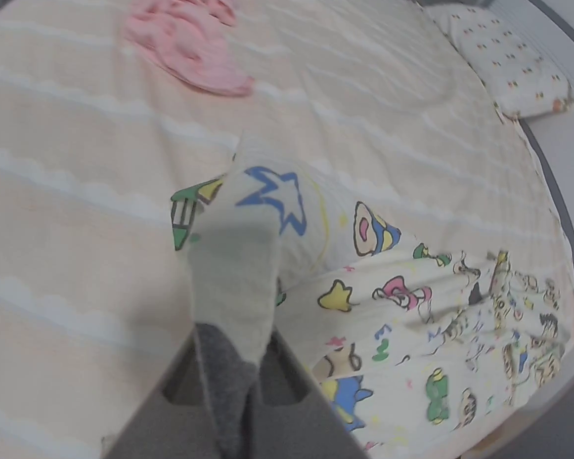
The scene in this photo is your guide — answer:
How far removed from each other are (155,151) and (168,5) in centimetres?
17.9

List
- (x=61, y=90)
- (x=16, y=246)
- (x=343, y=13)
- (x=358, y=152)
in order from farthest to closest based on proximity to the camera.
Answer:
(x=343, y=13) → (x=358, y=152) → (x=61, y=90) → (x=16, y=246)

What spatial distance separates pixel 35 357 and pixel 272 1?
51.9 cm

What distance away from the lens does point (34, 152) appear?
117mm

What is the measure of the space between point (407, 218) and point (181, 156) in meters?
0.224

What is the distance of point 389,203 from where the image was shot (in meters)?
0.253

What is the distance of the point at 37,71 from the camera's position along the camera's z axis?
0.123 meters

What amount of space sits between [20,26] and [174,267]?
306 mm

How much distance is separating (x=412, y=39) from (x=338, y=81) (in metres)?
0.502

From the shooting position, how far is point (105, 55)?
15.9cm

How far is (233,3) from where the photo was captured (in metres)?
0.251

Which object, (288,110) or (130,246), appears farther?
(288,110)

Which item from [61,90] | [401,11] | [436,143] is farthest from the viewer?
[401,11]

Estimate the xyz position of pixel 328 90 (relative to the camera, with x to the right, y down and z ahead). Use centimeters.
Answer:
(5.3, -15.5, 26.7)

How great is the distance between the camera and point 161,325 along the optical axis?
135 mm

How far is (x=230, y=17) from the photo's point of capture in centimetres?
24.1

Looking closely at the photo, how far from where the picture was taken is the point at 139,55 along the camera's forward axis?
177 mm

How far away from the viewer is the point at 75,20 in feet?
0.495

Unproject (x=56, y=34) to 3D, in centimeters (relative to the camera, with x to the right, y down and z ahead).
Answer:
(-22.5, -18.6, 13.7)

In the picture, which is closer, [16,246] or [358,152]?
[16,246]

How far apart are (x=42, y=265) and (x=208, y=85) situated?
193 mm

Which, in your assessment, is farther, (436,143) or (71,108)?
(436,143)

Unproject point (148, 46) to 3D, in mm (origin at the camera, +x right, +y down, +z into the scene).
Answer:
(-127, -171, 177)
